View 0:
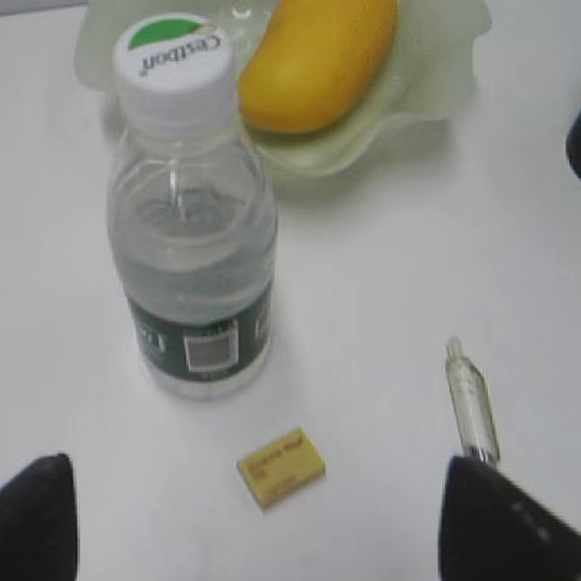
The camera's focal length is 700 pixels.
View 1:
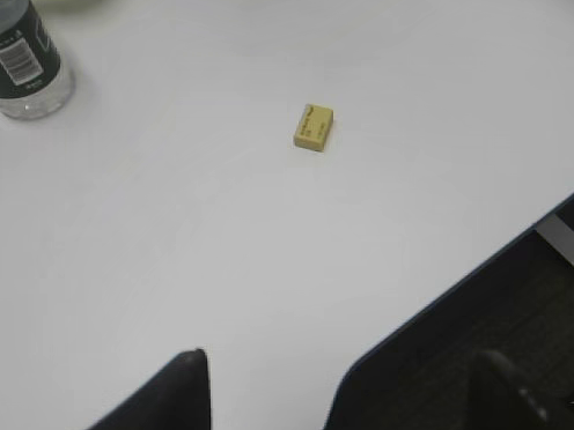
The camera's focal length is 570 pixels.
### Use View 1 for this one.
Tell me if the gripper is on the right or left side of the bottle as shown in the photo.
right

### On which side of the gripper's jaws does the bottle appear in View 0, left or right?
left

